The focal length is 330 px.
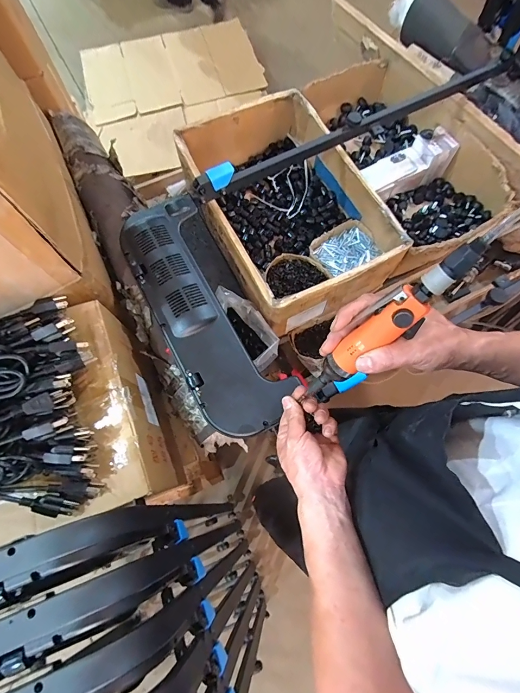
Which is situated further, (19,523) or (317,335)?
(317,335)

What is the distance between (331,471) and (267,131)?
919 millimetres

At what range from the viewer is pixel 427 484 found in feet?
0.958

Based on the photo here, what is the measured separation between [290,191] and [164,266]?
0.494 meters

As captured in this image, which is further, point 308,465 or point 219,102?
point 219,102

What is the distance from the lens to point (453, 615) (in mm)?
210

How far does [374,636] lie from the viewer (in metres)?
0.326

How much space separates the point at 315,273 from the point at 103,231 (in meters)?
0.478

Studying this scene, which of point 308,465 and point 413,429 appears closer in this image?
point 413,429

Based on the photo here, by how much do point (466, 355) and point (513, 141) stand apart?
763 mm

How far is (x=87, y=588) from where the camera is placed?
349 millimetres

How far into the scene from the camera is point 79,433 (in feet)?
1.618

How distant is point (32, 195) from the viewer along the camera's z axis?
1.534 ft

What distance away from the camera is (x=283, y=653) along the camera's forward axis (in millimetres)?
1170

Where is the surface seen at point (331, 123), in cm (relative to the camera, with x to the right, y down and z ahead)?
(22.4, -69.6, 106.6)

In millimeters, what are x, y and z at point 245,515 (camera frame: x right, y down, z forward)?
(-56, 663, 1288)

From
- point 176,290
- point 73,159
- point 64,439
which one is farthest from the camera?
point 73,159

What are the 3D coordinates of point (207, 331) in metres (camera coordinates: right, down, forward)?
(-0.092, -0.025, 0.592)

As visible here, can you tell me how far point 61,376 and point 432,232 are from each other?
91.9 cm

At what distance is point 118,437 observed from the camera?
507 millimetres

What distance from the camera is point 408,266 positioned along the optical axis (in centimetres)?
82.7

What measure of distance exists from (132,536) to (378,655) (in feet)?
0.985

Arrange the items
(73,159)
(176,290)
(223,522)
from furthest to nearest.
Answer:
(223,522), (73,159), (176,290)
